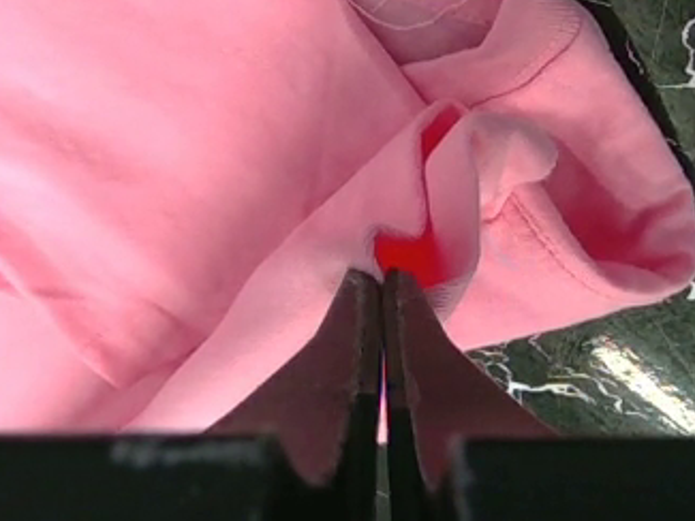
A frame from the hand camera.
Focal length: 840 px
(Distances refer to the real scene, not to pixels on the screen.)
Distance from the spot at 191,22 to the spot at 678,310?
Approximately 151 millimetres.
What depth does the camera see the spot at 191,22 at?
Approximately 198 millimetres.
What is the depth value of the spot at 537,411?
The spot at 537,411 sits about 282 millimetres away.
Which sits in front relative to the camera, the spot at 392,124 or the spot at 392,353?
The spot at 392,353 is closer.
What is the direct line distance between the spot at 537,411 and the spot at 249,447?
Roughly 258 millimetres.
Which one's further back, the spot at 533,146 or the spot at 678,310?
The spot at 678,310 is further.
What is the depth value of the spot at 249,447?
Around 37 millimetres.
